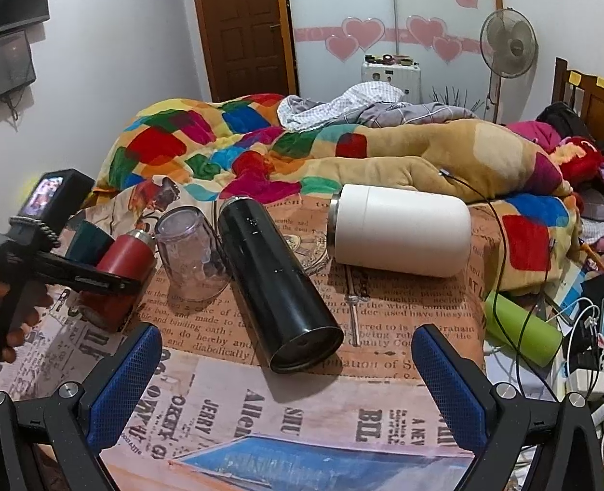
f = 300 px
the black flask seen at <279, 287> camera range = 23 centimeters
depth order the red cup seen at <122, 263> vs the quilt-covered bed seen at <293, 152> - farther = the quilt-covered bed
camera range to pixel <143, 375> = 9 centimeters
camera range to the white tumbler seen at <399, 231> = 26 centimeters
pixel <398, 211>-pixel <238, 94> closer to camera = pixel <398, 211>
pixel <140, 53> depth from viewpoint = 158 centimeters
